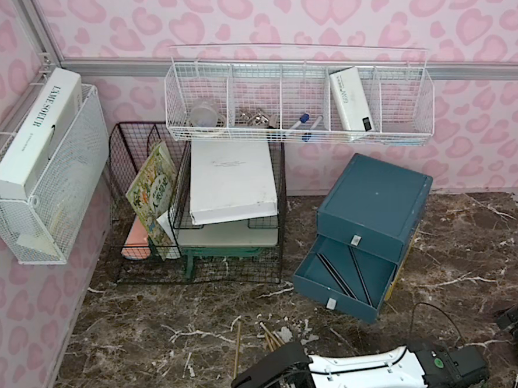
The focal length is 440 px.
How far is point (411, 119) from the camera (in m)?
1.029
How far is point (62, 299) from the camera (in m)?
1.022
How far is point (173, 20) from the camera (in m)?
0.910
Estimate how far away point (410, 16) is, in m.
0.911
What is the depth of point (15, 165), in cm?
67.7
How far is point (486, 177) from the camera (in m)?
1.241
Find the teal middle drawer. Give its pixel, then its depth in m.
(357, 281), 0.947 m
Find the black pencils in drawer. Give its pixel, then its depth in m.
(338, 279), 0.952 m
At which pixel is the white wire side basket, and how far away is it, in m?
(45, 228), 0.742 m
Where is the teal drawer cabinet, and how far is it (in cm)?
(373, 204), 90.2 cm
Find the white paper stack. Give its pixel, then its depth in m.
(232, 179), 0.925 m
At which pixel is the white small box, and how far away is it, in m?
(348, 84), 0.929 m
